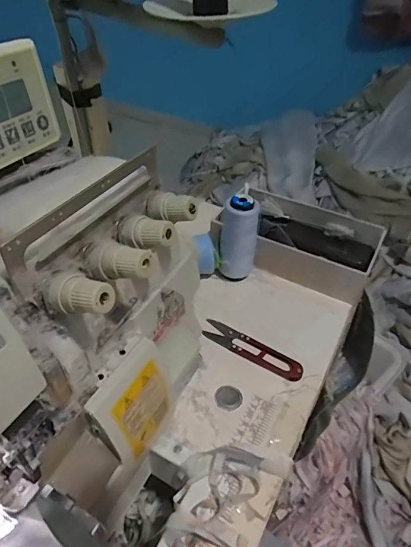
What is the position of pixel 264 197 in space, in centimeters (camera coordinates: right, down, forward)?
(8.4, -10.9, 58.0)

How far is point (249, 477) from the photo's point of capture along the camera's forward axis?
340mm

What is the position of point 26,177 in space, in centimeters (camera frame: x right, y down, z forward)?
(-12.9, -6.9, 29.2)

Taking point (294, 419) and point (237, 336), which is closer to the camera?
point (294, 419)

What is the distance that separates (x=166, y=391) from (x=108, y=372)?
6.4 cm

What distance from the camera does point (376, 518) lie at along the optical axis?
1.02 metres

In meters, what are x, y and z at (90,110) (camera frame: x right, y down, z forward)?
(-0.170, -0.242, 0.597)

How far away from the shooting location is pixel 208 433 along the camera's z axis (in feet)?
1.21

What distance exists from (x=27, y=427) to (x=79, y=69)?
492mm

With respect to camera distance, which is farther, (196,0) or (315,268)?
(315,268)

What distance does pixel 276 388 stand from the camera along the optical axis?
0.41 m

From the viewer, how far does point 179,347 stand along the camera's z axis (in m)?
0.39

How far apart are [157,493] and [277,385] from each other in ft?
0.54

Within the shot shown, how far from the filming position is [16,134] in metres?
0.28

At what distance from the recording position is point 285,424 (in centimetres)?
38.1

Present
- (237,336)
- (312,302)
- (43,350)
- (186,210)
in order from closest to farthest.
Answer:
(43,350) < (186,210) < (237,336) < (312,302)

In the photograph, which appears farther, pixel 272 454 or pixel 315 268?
pixel 315 268

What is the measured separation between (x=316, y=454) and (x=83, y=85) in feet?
2.43

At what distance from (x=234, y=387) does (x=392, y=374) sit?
76.6 cm

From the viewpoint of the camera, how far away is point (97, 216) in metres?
0.25

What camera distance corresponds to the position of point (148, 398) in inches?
12.16

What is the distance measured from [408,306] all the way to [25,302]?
4.275 feet

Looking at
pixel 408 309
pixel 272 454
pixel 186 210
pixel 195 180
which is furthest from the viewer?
pixel 195 180
